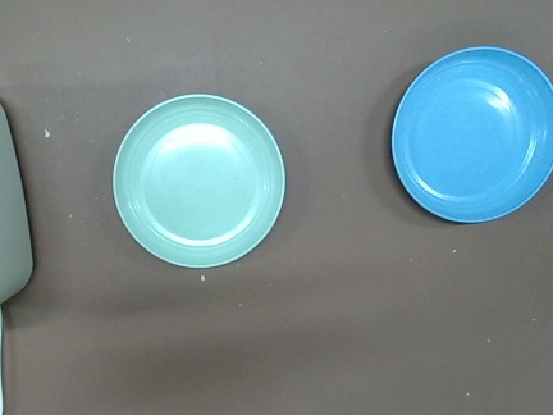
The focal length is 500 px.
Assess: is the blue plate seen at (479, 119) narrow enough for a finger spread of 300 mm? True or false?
True

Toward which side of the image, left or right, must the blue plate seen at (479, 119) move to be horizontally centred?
left

